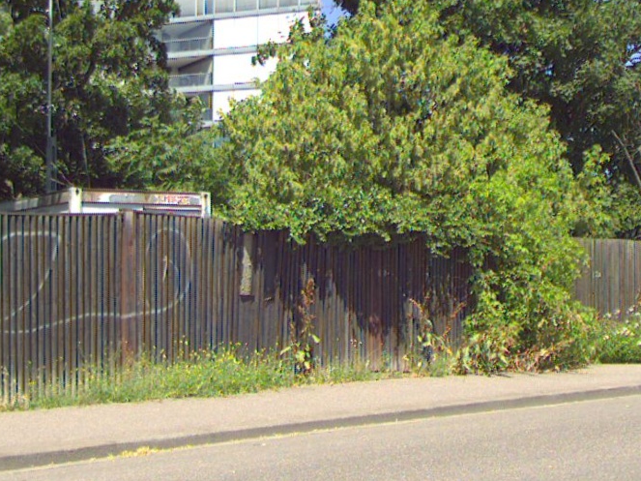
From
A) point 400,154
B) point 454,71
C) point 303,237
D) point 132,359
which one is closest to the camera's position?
point 132,359

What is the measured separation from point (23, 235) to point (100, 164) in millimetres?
24625

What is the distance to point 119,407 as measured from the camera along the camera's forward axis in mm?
9384

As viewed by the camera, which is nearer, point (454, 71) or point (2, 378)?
point (2, 378)

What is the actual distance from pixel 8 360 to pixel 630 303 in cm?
1152

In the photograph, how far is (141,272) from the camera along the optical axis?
11.1m

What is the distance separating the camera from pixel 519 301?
14.7 meters

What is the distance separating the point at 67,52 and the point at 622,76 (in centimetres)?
1607

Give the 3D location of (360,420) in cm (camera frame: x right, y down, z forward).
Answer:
(39, 175, 965)

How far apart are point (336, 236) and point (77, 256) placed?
12.7ft

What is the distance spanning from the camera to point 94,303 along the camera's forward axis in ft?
34.8

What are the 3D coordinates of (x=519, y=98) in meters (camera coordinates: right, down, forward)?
(3.72, -2.56, 18.31)

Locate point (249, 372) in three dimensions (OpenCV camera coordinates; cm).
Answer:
(-86, 153, 1146)

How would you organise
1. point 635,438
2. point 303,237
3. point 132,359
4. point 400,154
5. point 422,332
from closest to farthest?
point 635,438 < point 132,359 < point 303,237 < point 422,332 < point 400,154

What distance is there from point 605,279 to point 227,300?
832cm

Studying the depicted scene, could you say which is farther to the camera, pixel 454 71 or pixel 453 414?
pixel 454 71

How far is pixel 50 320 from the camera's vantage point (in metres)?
10.3

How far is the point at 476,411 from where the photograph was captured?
10.3 m

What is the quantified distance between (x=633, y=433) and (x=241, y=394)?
13.2 ft

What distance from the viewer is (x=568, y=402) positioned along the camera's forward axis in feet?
36.7

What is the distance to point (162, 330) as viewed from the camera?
11.3 metres

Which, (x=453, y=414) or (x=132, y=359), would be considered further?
(x=132, y=359)

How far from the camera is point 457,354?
1365cm
